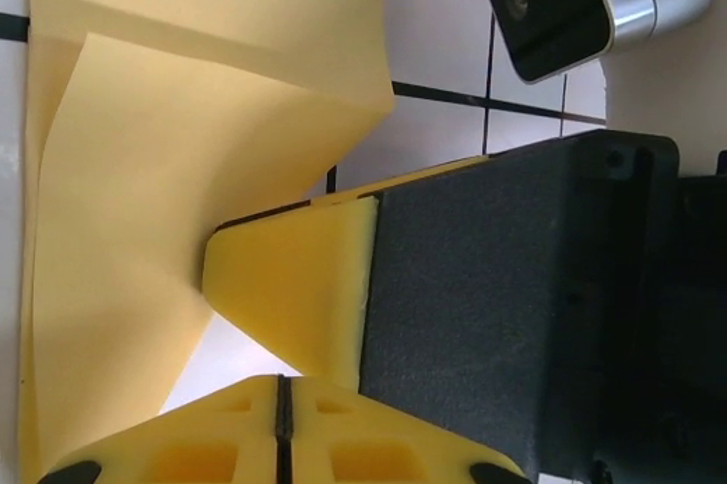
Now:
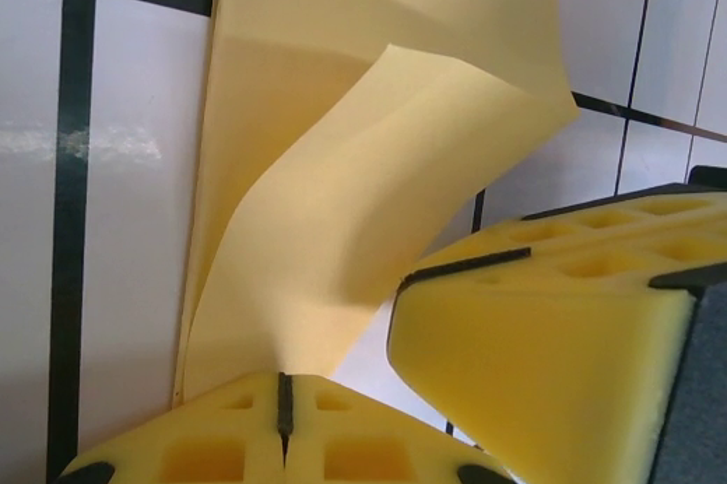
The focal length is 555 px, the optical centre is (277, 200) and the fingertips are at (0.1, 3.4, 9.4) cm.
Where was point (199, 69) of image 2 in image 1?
[16, 88]
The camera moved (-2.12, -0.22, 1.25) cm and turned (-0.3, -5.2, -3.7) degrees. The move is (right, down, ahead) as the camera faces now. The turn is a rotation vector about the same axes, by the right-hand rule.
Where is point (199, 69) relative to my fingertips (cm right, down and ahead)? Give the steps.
Same point in image 1: (16, 88)
Lens distortion: small
With the camera's turn undone = (16, 88) rotated by (0.3, 5.2, 3.7) degrees = (82, 75)
Disparity in x = 82 - 199 = -117 px
Pixels from centre = 82 - 277 = -195 px
Depth = (focal length * move right - pixels from centre * move ahead) / disparity = (555 * (-2.12) - (-195) * 1.25) / (-117) = (-1176.6 - (-243.75)) / (-117) = -932.85 / (-117) = 8.0 cm
Right of the camera = (x - centre x) * depth / focal length = (199 - 277) * 8.0 / 555 = -1.1 cm
Down from the camera = (y - centre y) * depth / focal length = (69 - 200) * 8.0 / 555 = -1.9 cm
From the fingertips = (right, down, depth) - fingertips = (-1.1, -1.9, 8.0) - (0.1, 3.4, 9.4) = (-1.2, -5.3, -1.4) cm
Between the fingers? no
